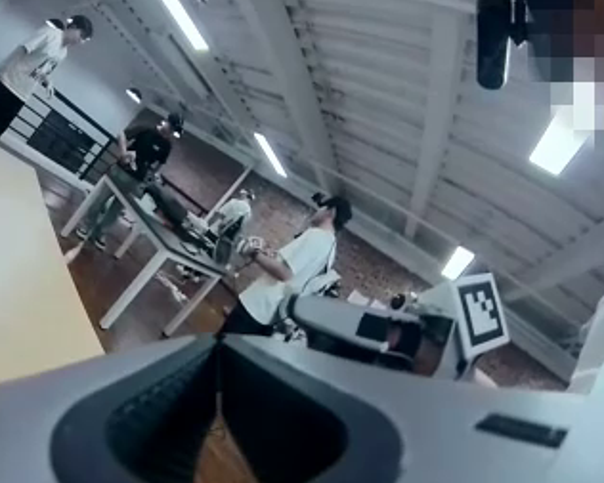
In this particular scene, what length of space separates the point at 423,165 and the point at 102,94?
14.687 ft

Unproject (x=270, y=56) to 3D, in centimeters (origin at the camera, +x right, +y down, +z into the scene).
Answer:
(-21.7, -169.5, 232.0)

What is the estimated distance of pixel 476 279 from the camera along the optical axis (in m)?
0.27

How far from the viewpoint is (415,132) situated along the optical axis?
2.79 meters

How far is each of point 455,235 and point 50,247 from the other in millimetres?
4053

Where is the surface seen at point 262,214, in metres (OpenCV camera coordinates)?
(-0.562, -0.385, 4.194)

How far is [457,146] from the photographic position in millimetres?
2595

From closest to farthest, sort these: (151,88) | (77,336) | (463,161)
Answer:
(77,336)
(463,161)
(151,88)

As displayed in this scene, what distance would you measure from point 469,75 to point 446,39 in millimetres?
463

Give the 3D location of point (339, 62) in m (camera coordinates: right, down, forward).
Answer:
(0.427, -1.660, 2.456)

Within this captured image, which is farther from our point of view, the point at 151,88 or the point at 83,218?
the point at 151,88

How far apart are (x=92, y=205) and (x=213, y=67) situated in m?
2.64

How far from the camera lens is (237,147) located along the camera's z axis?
13.792 ft

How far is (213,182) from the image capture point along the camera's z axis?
402.4 centimetres

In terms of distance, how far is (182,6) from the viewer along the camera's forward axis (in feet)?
6.03

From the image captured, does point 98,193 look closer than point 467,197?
Yes

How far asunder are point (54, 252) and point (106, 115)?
4262 millimetres

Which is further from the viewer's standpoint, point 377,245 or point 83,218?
point 377,245

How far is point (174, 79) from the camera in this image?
3.58m

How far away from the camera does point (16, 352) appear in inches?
11.61

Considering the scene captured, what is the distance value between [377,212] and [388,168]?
2.705ft

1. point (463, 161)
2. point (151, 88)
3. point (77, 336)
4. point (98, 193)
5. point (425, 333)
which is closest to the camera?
point (425, 333)

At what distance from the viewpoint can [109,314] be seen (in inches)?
61.07
